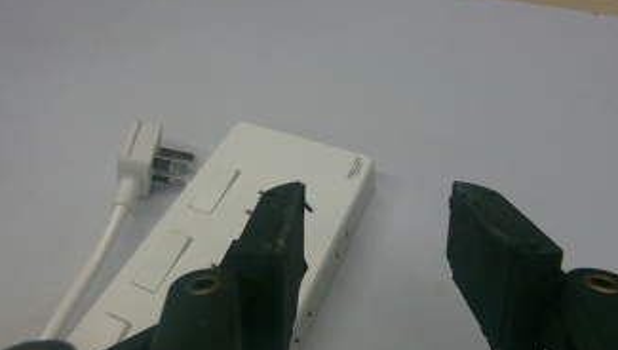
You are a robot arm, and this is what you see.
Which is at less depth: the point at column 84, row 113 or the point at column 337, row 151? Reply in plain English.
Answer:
Should be the point at column 337, row 151.
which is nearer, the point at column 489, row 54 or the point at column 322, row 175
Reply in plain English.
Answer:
The point at column 322, row 175 is closer.
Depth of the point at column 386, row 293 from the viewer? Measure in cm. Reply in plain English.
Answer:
The depth is 19.5 centimeters.
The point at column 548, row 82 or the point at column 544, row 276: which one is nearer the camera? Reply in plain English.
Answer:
The point at column 544, row 276 is nearer.
